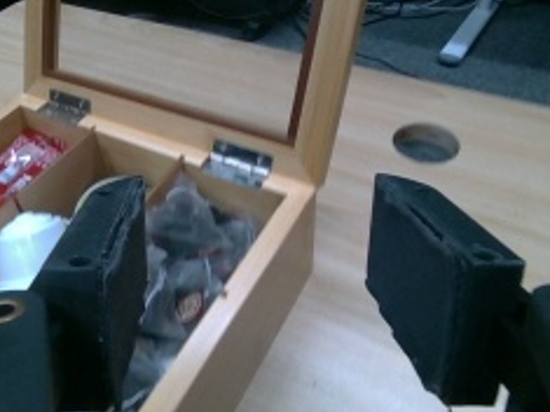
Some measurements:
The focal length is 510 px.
(1) What depth would a depth sensor at the camera report for the spot at pixel (214, 385), in mm?
Solution: 226 millimeters.
(2) At what distance from the camera does the spot at pixel (366, 382) appear, in mm?
Solution: 279 millimeters.
(3) Nearer to camera: the spot at pixel (291, 335), or the spot at pixel (165, 354)?
Solution: The spot at pixel (165, 354).
(4) Can you measure the spot at pixel (214, 385) to the spot at pixel (101, 132), in mm?
Solution: 172 millimeters.
